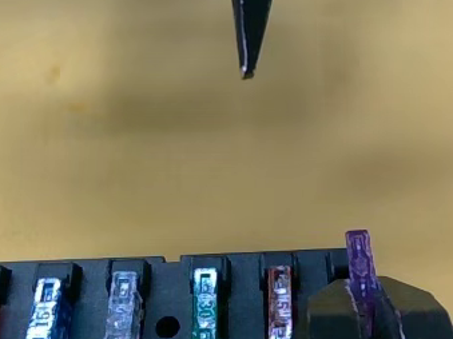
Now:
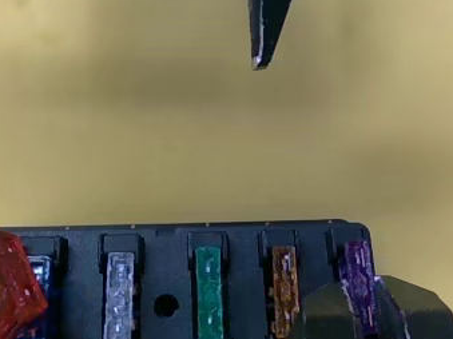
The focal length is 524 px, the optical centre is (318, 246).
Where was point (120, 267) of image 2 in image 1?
[124, 285]
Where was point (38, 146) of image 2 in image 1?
[61, 195]
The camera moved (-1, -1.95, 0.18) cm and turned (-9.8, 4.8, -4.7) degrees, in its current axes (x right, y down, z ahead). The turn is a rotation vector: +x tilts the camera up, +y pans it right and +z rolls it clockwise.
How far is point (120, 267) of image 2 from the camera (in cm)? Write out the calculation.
Same point in image 1: (124, 285)
Lens distortion: small
With the camera's turn undone = (124, 285) rotated by (9.8, -4.8, 4.7) degrees = (72, 176)
Parallax in y = 176 - 267 = -91 px
Pixels from centre = 176 - 246 = -70 px
Depth = (focal length * move down - pixels from centre * move ahead) / parallax = (524 * (-1.95) - (-70) * 0.18) / (-91) = (-1021.8 - (-12.6)) / (-91) = -1009.2 / (-91) = 11.1 cm
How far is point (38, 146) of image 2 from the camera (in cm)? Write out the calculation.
Same point in image 1: (61, 195)
Lens distortion: small
With the camera's turn undone = (61, 195) rotated by (9.8, -4.8, 4.7) degrees = (3, 72)
Parallax in y = 72 - 146 = -74 px
Pixels from centre = 72 - 246 = -174 px
Depth = (focal length * move down - pixels from centre * move ahead) / parallax = (524 * (-1.95) - (-174) * 0.18) / (-74) = (-1021.8 - (-31.32)) / (-74) = -990.48 / (-74) = 13.4 cm
